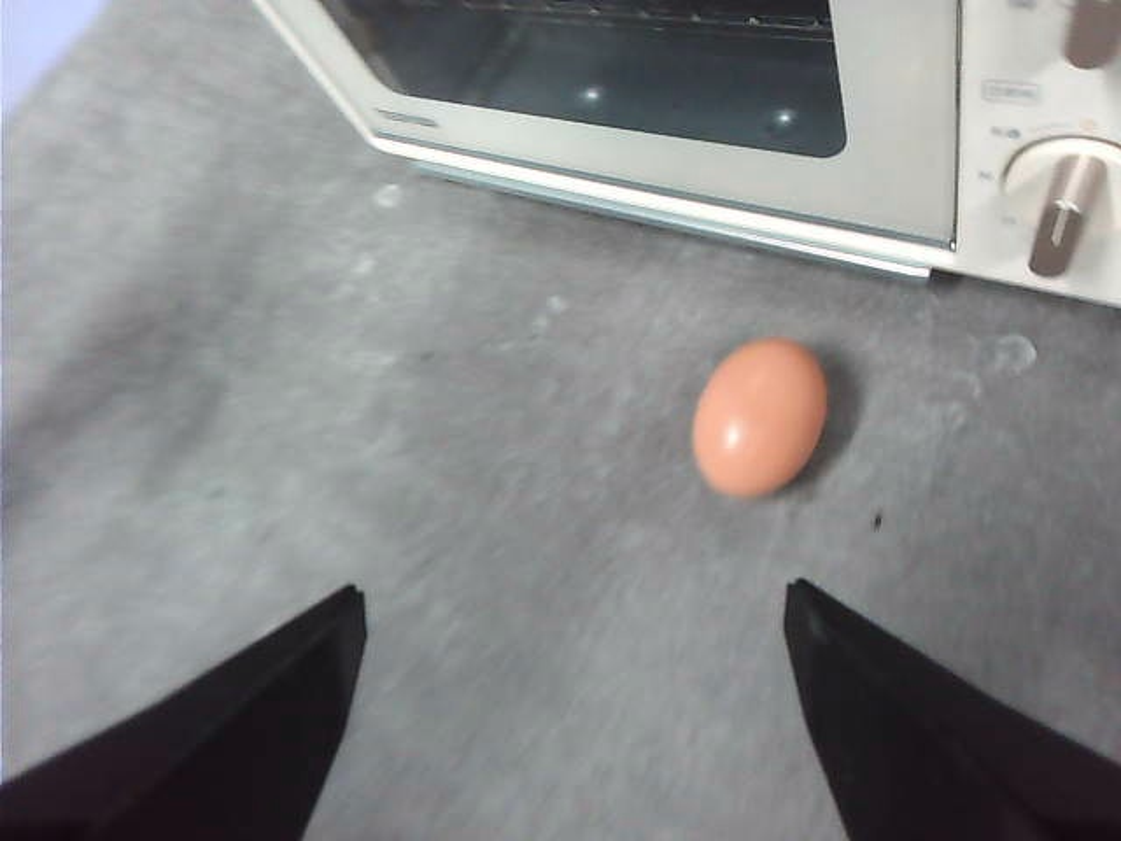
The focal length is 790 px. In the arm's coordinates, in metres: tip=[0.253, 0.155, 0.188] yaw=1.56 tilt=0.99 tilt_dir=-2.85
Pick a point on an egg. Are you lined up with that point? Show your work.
Egg: pixel (761, 407)
Where the gripper would land, going straight down: (781, 762)
Error right in the image ≈ 0.015 m, after correcting for the viewing angle (in raw pixels, the point is left of the landing spot)
Error up in the image ≈ 0.104 m
Image right, in the arm's axes = (cos(yaw), sin(yaw)) = (cos(1.56), sin(1.56)) = (0.011, 1.000)
Image up, in the arm's axes = (-sin(yaw), cos(yaw)) = (-1.000, 0.011)
Move = error right × image right + error up × image up = 0.015 × (0.011, 1.000) + 0.104 × (-1.000, 0.011) = (-0.104, 0.016) m
New position = tip + move = (0.253, 0.155) + (-0.104, 0.016) = (0.149, 0.171) m
Length of the move = √((-0.104)² + 0.016²) = 0.105 m
Lined up (within 0.02 m)? 0.105 ≥ 0.02, so no
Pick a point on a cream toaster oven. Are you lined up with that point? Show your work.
Cream toaster oven: pixel (908, 139)
Where the gripper would land, going straight down: (781, 762)
Error right in the image ≈ 0.074 m
Error up in the image ≈ 0.154 m
Image right, in the arm's axes = (cos(yaw), sin(yaw)) = (cos(1.56), sin(1.56)) = (0.011, 1.000)
Image up, in the arm's axes = (-sin(yaw), cos(yaw)) = (-1.000, 0.011)
Move = error right × image right + error up × image up = 0.074 × (0.011, 1.000) + 0.154 × (-1.000, 0.011) = (-0.153, 0.076) m
New position = tip + move = (0.253, 0.155) + (-0.153, 0.076) = (0.100, 0.231) m
Length of the move = √((-0.153)² + 0.076²) = 0.171 m
Lined up (within 0.02 m)? 0.171 ≥ 0.02, so no
